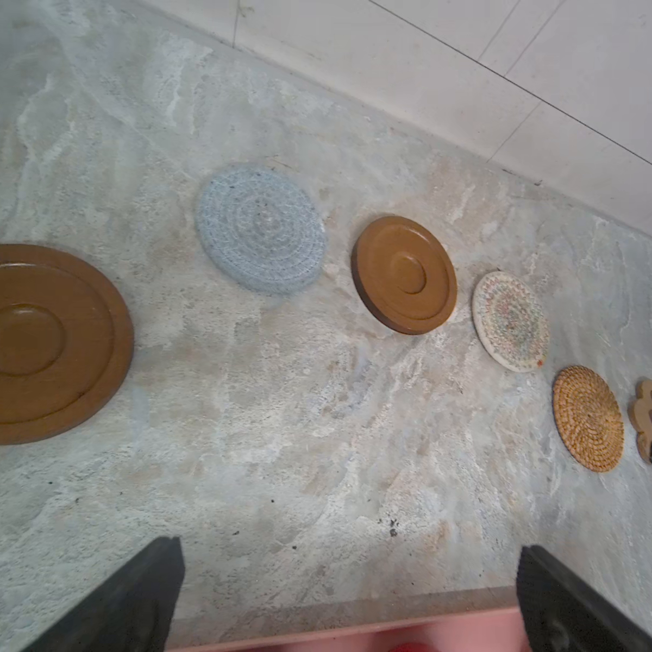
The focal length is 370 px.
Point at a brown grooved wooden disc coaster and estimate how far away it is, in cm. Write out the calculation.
Location: (4, 338)
Opposite edges: (4, 244), (4, 444)
Span in the image = 444 - 244 = 200 px
Actual span ~ 11.0 cm
Distance = focal length * actual span / span in the image = 370 * 11.0 / 200 = 20.4 cm
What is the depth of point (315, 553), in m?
0.247
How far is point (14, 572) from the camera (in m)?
0.187
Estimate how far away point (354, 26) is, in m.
0.357
